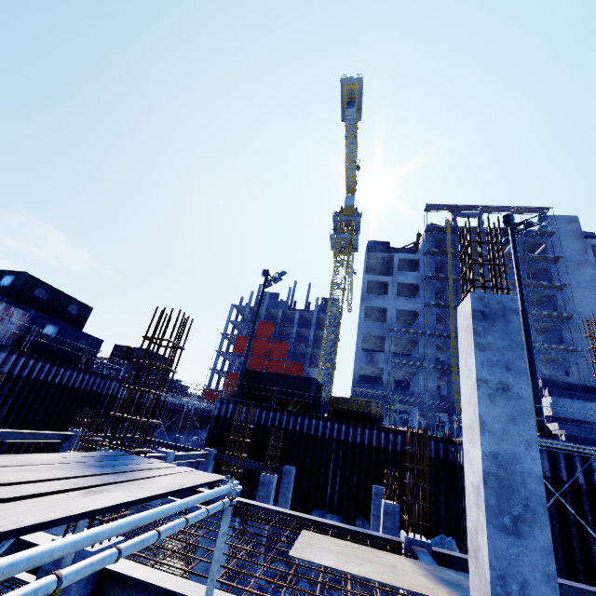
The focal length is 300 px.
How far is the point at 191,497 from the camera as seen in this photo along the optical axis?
7.14ft

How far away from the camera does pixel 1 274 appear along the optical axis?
2062 cm

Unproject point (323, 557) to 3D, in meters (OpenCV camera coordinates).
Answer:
(0.44, 4.48, 5.15)

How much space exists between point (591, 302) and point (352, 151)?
4230cm

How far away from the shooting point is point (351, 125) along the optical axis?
5091 centimetres

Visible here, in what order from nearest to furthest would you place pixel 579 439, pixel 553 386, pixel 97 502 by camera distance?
1. pixel 97 502
2. pixel 579 439
3. pixel 553 386

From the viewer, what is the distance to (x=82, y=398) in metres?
19.9

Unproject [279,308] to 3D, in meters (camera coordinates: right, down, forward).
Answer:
(-4.48, 2.64, 73.44)

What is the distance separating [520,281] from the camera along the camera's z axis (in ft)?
48.3

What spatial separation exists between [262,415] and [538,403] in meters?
15.6

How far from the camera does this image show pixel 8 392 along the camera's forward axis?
15719mm

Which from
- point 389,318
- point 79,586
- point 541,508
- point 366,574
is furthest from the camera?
point 389,318

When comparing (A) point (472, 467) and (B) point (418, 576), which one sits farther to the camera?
(B) point (418, 576)

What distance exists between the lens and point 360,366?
39812 millimetres

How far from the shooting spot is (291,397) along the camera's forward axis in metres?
22.2

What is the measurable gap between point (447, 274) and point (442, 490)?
2960 centimetres

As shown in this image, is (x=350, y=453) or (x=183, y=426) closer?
(x=350, y=453)

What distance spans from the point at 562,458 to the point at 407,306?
2914cm

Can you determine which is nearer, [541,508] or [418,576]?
[541,508]

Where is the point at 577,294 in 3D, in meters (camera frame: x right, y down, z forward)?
(34.33, -0.40, 36.56)

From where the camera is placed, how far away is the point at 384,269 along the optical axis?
46938 mm

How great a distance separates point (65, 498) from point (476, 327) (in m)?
4.51

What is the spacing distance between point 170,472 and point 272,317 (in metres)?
70.2
